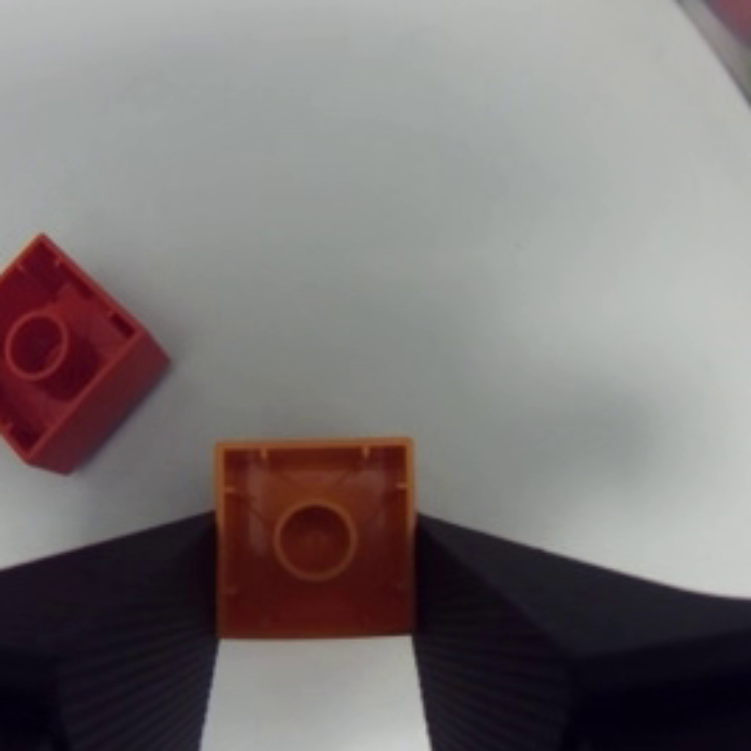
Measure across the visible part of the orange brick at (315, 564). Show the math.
Actual size ≈ 3.0 cm
Edges: (315, 441), (315, 637)
Size in the image = 637 − 441 = 196 px
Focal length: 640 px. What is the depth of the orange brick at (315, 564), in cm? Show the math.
Depth = focal length × actual size ÷ size in the image = 640 × 3.0 ÷ 196 = 9.8 cm
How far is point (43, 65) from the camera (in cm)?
15.2
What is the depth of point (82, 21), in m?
0.16
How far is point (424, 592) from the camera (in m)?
0.09
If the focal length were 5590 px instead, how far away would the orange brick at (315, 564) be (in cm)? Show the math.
Depth = focal length × actual size ÷ size in the image = 5590 × 3.0 ÷ 196 = 85.6 cm
